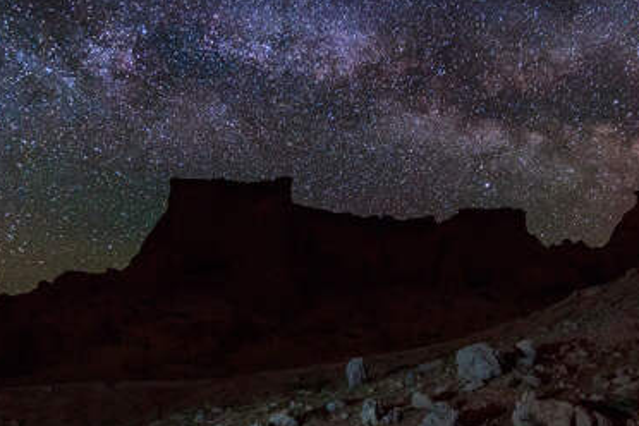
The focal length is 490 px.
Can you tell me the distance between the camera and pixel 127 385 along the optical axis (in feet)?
47.9

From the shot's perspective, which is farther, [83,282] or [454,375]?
[83,282]

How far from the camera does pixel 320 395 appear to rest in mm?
8334

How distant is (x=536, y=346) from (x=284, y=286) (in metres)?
33.1

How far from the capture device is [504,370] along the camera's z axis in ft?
19.0

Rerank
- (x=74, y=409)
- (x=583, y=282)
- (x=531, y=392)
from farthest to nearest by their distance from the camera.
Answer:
1. (x=583, y=282)
2. (x=74, y=409)
3. (x=531, y=392)

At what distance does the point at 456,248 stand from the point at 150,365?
3041 centimetres

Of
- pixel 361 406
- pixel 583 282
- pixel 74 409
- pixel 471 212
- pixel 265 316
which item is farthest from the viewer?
pixel 471 212

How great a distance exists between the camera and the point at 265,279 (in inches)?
1539

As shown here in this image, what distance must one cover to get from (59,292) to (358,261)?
24135 mm

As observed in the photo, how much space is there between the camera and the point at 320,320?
34.7 m

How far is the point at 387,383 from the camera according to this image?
7475mm

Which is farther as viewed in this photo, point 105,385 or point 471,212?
point 471,212

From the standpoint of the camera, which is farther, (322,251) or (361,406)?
(322,251)

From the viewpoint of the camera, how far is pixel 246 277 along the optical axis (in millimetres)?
39179

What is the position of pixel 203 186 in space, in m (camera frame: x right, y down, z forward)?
(-10.35, -2.16, 45.09)

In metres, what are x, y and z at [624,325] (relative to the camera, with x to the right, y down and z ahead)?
(4.19, 1.55, 6.34)

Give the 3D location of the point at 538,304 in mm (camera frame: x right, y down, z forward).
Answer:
(17972, 7607, 38412)

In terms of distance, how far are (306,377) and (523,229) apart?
138ft

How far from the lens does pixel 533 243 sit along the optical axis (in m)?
48.6

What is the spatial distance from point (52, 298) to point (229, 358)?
14.9 m

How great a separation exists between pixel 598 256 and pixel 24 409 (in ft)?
154

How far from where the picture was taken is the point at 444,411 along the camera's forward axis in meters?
4.61
